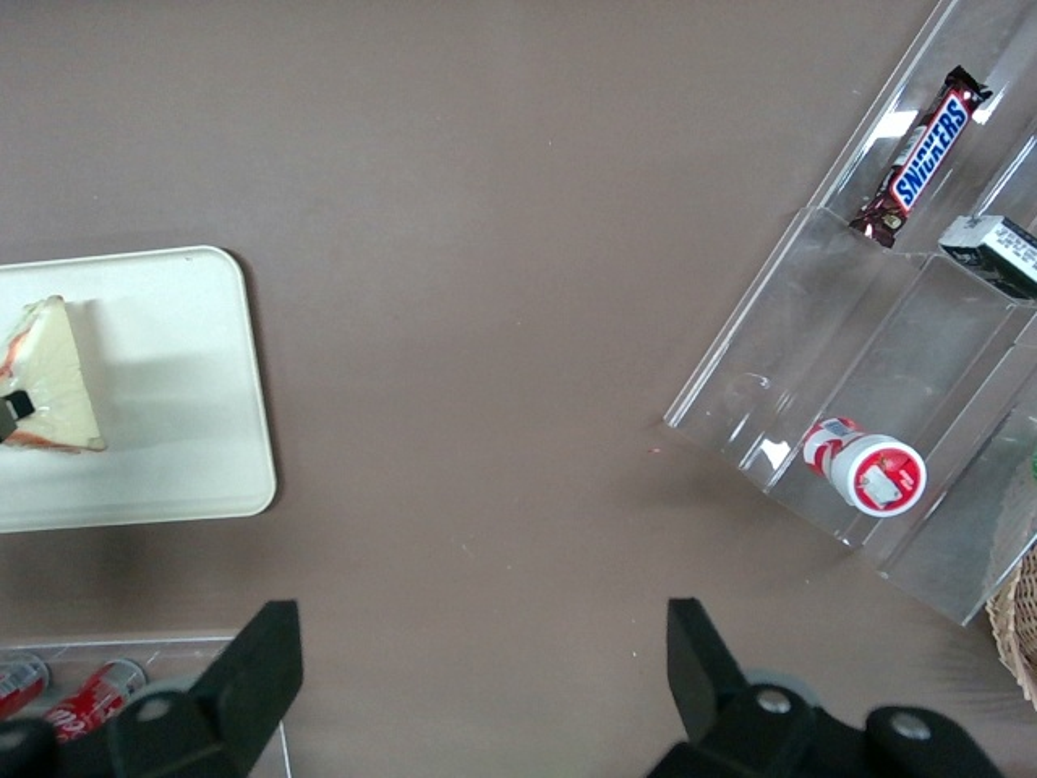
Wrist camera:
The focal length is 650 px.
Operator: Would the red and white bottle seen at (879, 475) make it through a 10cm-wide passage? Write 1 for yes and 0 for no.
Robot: 1
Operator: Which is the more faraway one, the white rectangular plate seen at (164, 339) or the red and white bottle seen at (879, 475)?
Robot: The white rectangular plate
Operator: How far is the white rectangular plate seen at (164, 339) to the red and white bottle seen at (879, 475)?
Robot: Approximately 61.2cm
